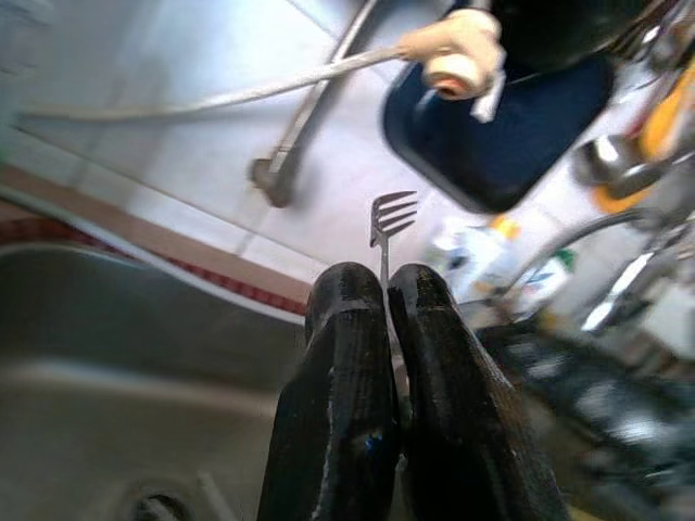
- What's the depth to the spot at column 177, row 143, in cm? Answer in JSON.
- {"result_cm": 44.6}
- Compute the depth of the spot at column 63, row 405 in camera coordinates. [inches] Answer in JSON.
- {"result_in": 15.9}
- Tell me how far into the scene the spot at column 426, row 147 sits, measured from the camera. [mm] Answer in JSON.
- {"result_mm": 525}
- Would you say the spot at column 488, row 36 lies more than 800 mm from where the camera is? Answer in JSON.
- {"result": false}
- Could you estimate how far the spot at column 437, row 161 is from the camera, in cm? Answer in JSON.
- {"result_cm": 54.2}
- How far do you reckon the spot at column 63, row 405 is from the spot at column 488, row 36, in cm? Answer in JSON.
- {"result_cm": 48.0}
